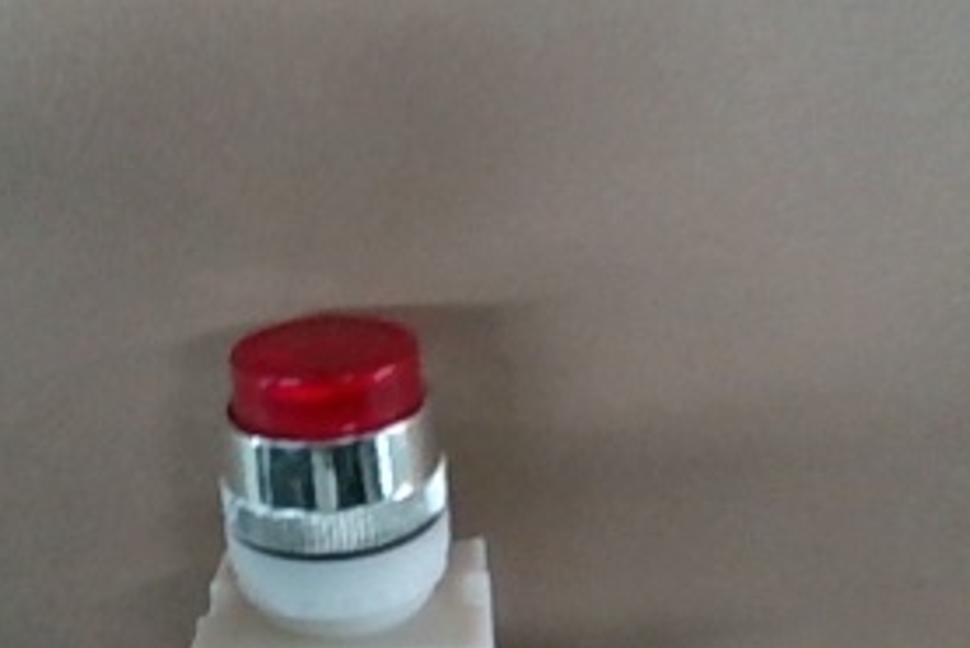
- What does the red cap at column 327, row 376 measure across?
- 2.2 centimetres
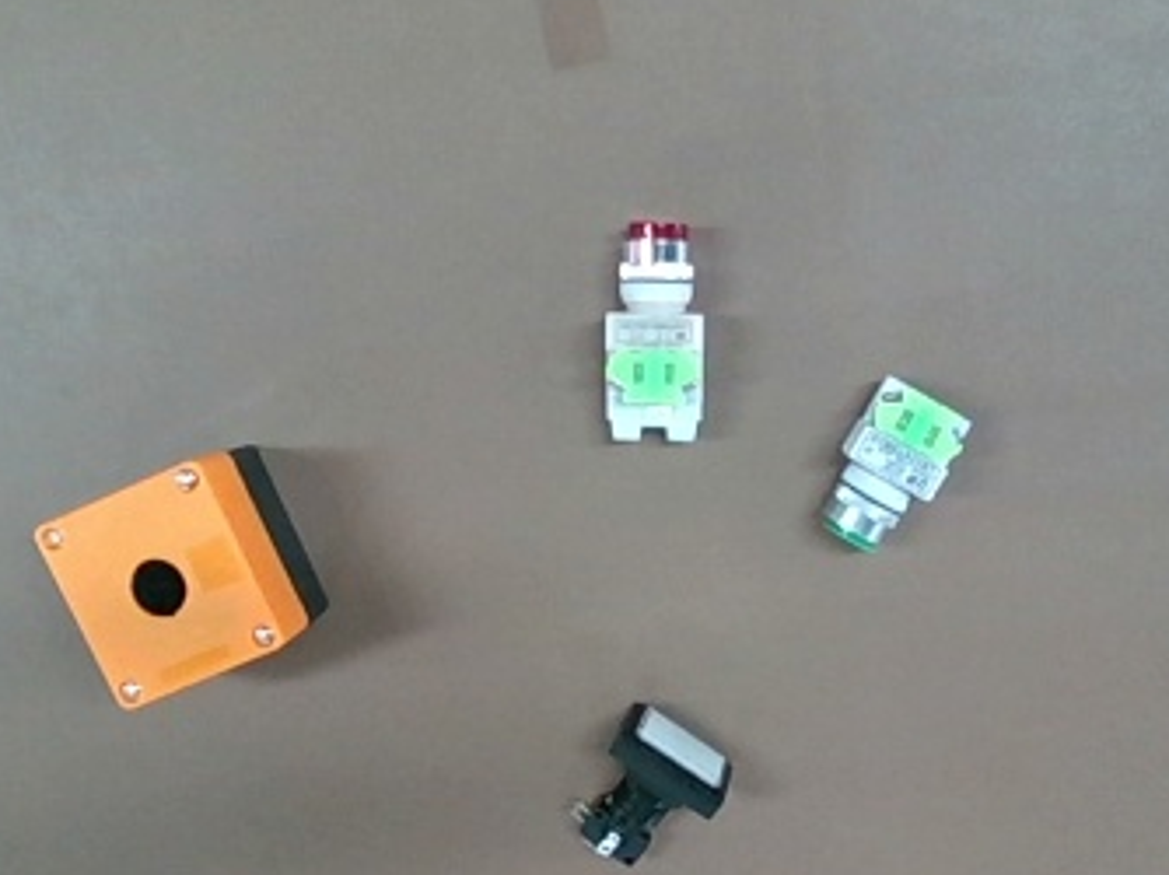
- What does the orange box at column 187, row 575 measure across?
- 8.8 centimetres
